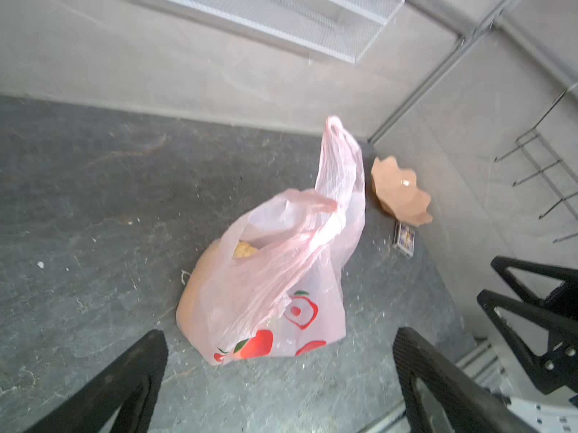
Looking through the camera, the spot at (274, 380) is about 444mm away.
The camera is separated from the spot at (26, 112) by 436mm.
The camera is separated from the spot at (119, 75) by 494mm.
The distance of the spot at (26, 112) from the spot at (342, 105) is about 782mm.
